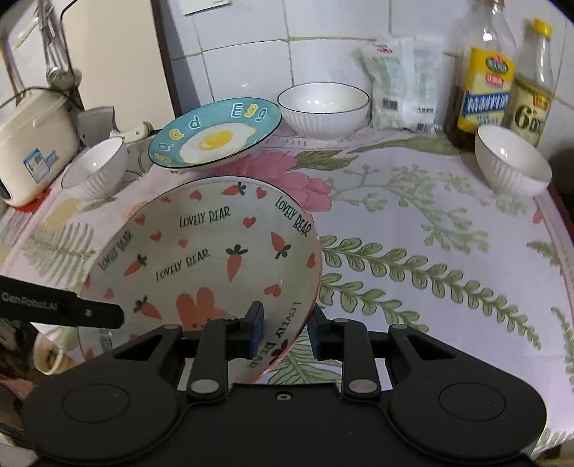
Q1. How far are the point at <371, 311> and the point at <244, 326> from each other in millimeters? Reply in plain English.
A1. Approximately 129 millimeters.

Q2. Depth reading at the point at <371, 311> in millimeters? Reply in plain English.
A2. I'd estimate 196 millimeters.

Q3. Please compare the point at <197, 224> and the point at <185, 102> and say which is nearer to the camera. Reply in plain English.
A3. Closer: the point at <197, 224>

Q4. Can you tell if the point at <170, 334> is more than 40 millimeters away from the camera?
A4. Yes.

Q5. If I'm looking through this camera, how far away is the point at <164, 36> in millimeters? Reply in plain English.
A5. It's 303 millimeters away.

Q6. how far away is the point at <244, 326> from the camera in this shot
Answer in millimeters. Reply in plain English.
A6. Approximately 99 millimeters.

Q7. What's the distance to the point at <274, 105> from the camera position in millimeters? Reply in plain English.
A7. Approximately 359 millimeters.

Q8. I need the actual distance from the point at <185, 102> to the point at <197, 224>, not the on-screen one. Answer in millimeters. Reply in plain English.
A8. Close to 362 millimeters.

